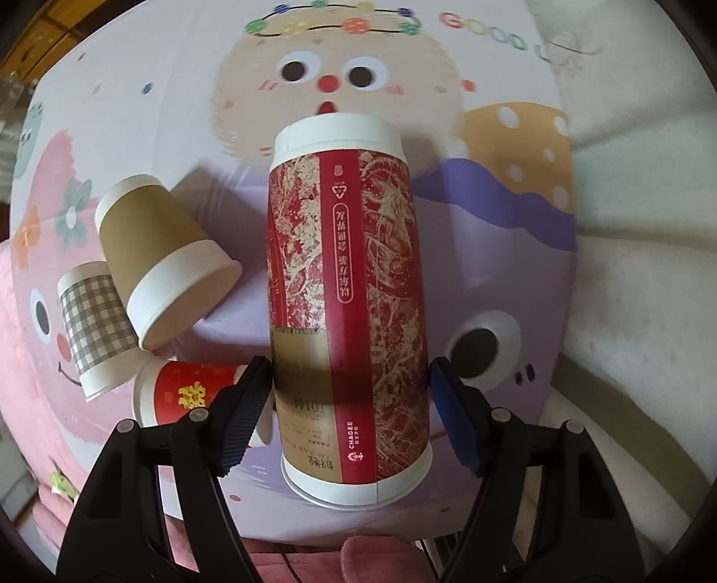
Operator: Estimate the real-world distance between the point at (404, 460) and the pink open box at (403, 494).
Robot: I can't find the pink open box in this picture.
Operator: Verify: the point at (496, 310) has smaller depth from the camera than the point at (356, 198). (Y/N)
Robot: N
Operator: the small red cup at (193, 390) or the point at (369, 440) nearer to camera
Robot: The point at (369, 440)
